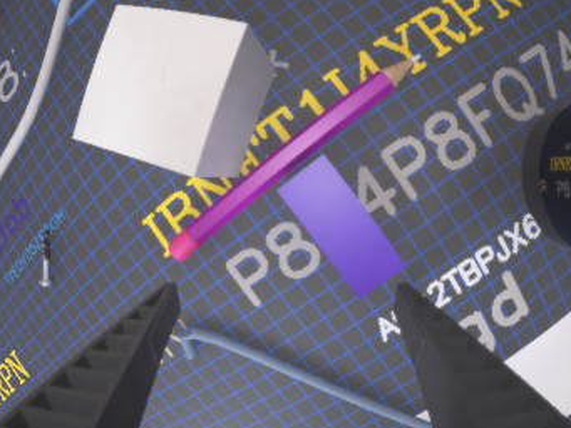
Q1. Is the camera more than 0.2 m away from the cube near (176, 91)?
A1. no

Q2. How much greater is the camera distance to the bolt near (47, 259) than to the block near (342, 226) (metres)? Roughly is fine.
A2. 0.03

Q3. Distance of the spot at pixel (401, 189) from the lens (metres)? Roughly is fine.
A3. 0.13

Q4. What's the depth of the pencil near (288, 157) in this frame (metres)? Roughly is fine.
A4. 0.13

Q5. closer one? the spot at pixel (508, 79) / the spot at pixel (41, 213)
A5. spot at pixel (508, 79)

